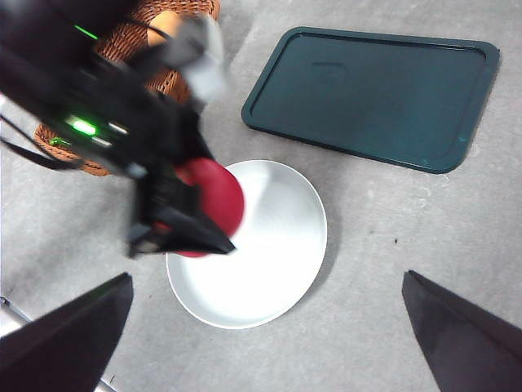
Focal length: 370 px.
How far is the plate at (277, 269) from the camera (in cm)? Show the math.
True size: about 18.4 cm
Opposite edges: (204, 321), (303, 175)
Size in pixels = sqrt((303 - 204)^2 + (321 - 175)^2) = 176 px
Distance from the camera = focal length * true size / size in pixels = 370 * 18.4 / 176 = 38.7 cm
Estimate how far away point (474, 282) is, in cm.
31.9
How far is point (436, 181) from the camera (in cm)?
36.6
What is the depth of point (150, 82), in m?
0.242
